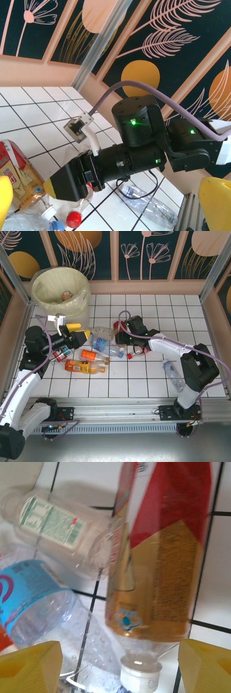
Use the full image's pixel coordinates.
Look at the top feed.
### How far apart are the spot at (x=115, y=62) and the spot at (x=57, y=62) in real space, point to point?
Options: 23.0 inches | 10.5 inches
10.5 inches

### What distance separates the spot at (x=128, y=11) from the spot at (x=162, y=50)?
Options: 9.0 inches | 15.2 inches
9.0 inches

### what depth is the spot at (x=57, y=62) at
Options: 30.6 inches | 46.2 inches | 69.8 inches
30.6 inches

### I wonder if the spot at (x=128, y=11) is further away from the camera than the spot at (x=2, y=181).
Options: Yes | No
Yes

### Which is closest to the camera between the spot at (x=115, y=62) and the spot at (x=34, y=115)?
Options: the spot at (x=115, y=62) | the spot at (x=34, y=115)
the spot at (x=34, y=115)

